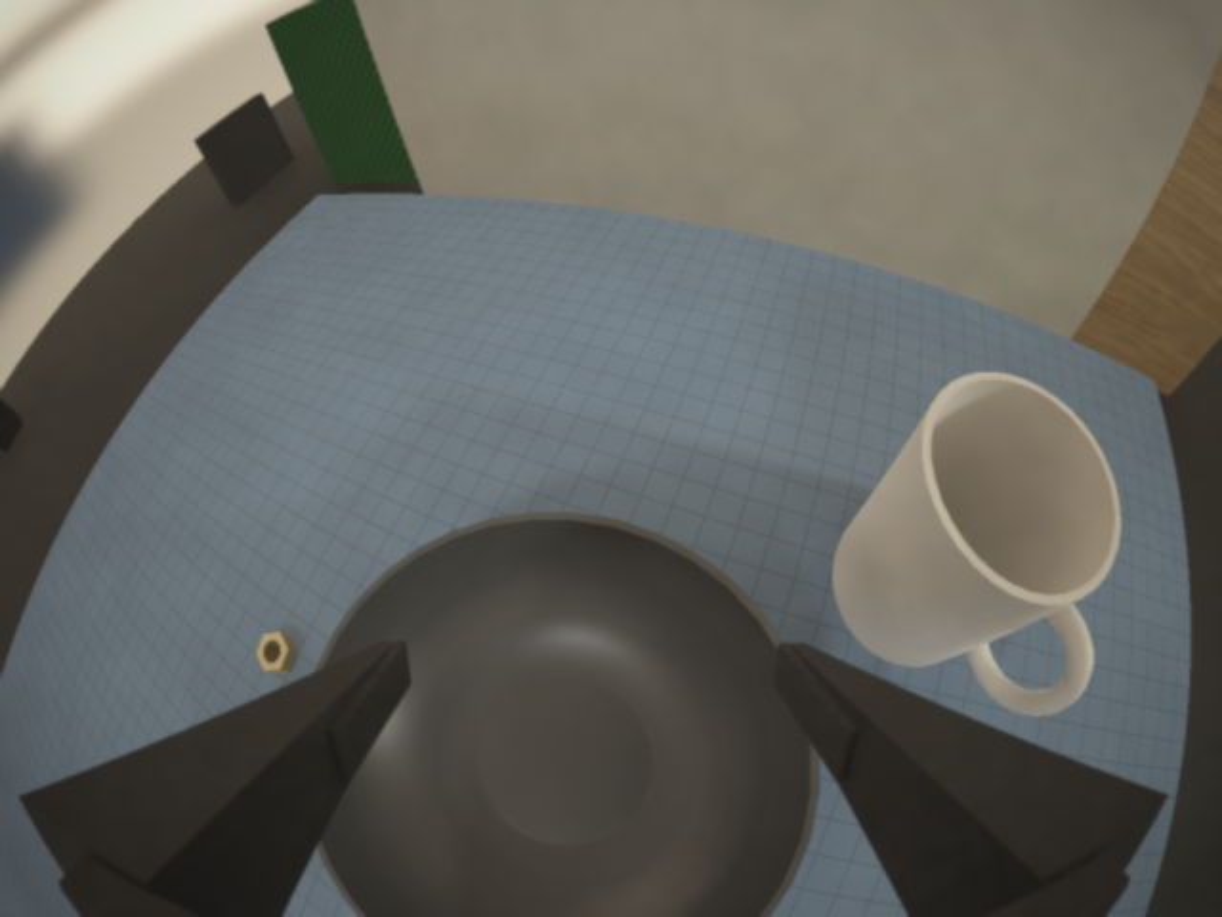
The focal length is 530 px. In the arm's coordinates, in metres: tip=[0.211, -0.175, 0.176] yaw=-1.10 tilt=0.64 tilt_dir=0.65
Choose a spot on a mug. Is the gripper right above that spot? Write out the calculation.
Mug: pixel (1009, 514)
Where the gripper would land if lowered straight down: (630, 705)
Gap right in the picture ≈ 0.170 m
Gap up in the picture ≈ 0.056 m
Picture right, in the arm's axes = (cos(yaw), sin(yaw)) = (cos(-1.10), sin(-1.10)) = (0.454, -0.891)
Picture up, in the arm's axes = (-sin(yaw), cos(yaw)) = (0.891, 0.454)
Move = gap right × picture right + gap up × picture up = 0.170 × (0.454, -0.891) + 0.056 × (0.891, 0.454) = (0.127, -0.126) m
Goal = tip + move = (0.211, -0.175) + (0.127, -0.126) = (0.338, -0.301) m
Distance to move = √(0.127² + (-0.126)²) = 0.179 m
Lined up (within 0.02 m)? 0.179 ≥ 0.02, so no
